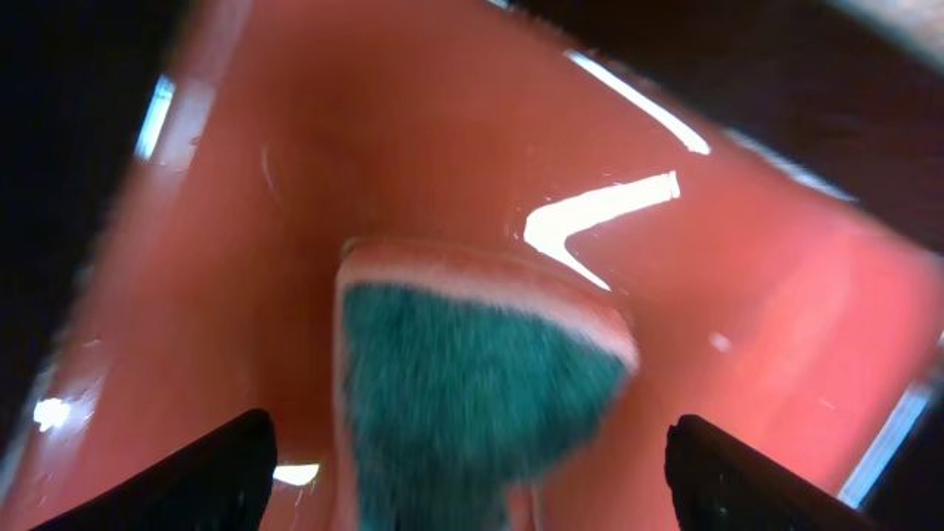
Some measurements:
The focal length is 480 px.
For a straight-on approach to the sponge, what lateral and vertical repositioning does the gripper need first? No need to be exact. Right: 3 millimeters / up: 24 millimeters
